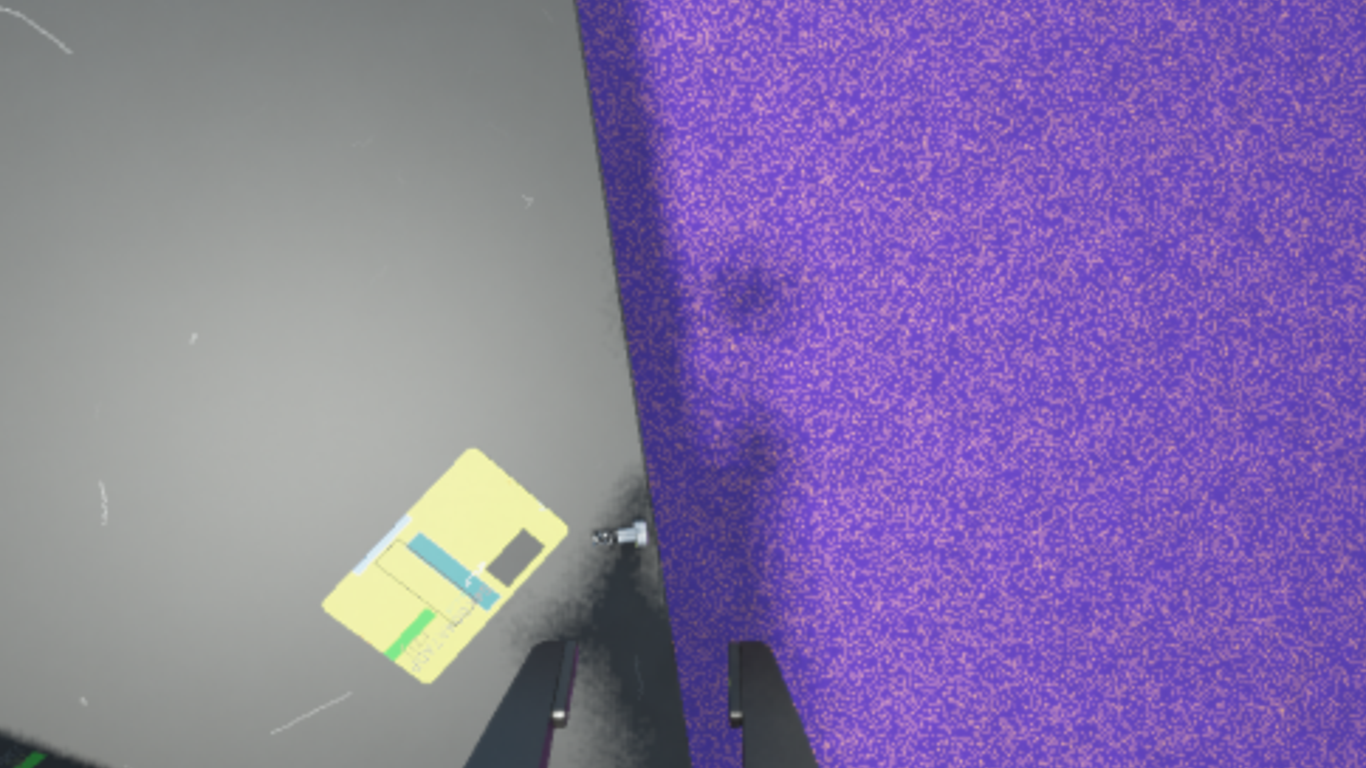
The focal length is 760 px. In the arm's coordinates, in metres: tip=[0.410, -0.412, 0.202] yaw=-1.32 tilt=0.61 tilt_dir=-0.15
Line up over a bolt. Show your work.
Bolt: pixel (625, 535)
Spot straight below the gripper: (569, 501)
Error right in the picture ≈ 0.022 m
Error up in the picture ≈ -0.014 m
Picture right, in the arm's axes = (cos(yaw), sin(yaw)) = (cos(-1.32), sin(-1.32)) = (0.248, -0.969)
Picture up, in the arm's axes = (-sin(yaw), cos(yaw)) = (0.969, 0.248)
Move = error right × picture right + error up × picture up = 0.022 × (0.248, -0.969) + (-0.014) × (0.969, 0.248) = (-0.008, -0.025) m
Goal = tip + move = (0.410, -0.412) + (-0.008, -0.025) = (0.402, -0.437) m
Distance to move = √((-0.008)² + (-0.025)²) = 0.026 m
Lined up before the move (within 0.02 m)? 0.026 ≥ 0.02, so no
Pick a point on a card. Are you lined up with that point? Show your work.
Card: pixel (447, 566)
Spot straight below the gripper: (569, 501)
Error right in the picture ≈ -0.051 m
Error up in the picture ≈ -0.025 m
Picture right, in the arm's axes = (cos(yaw), sin(yaw)) = (cos(-1.32), sin(-1.32)) = (0.248, -0.969)
Picture up, in the arm's axes = (-sin(yaw), cos(yaw)) = (0.969, 0.248)
Move = error right × picture right + error up × picture up = -0.051 × (0.248, -0.969) + (-0.025) × (0.969, 0.248) = (-0.037, 0.043) m
Goal = tip + move = (0.410, -0.412) + (-0.037, 0.043) = (0.373, -0.369) m
Distance to move = √((-0.037)² + 0.043²) = 0.057 m
Lined up (within 0.02 m)? 0.057 ≥ 0.02, so no
